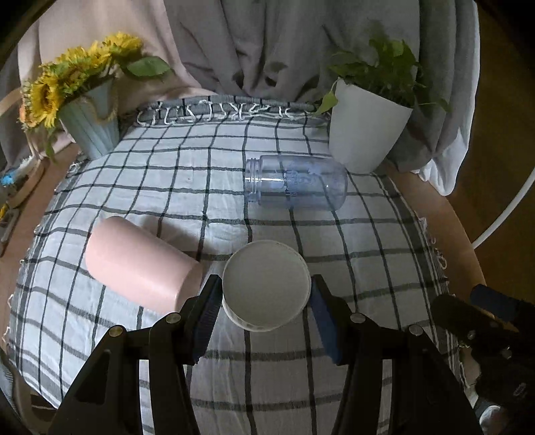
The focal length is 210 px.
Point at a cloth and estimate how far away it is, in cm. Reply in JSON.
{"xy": [173, 177], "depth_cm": 29.0}
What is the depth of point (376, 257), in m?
0.233
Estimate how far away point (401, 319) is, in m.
0.184
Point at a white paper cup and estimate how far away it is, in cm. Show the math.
Location: (266, 278)
Edge pixels: (222, 286), (310, 285)
Apparent size = sqrt((310 - 222)**2 + (286 - 285)**2) = 88 px
Physical size ~ 4.7 cm
Depth = focal length * physical size / apparent size = 210 * 4.7 / 88 = 11.2 cm
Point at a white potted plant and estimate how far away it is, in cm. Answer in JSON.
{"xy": [372, 100], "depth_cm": 22.2}
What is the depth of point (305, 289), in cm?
10.6
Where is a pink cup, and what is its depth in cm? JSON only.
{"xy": [142, 268], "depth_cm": 14.3}
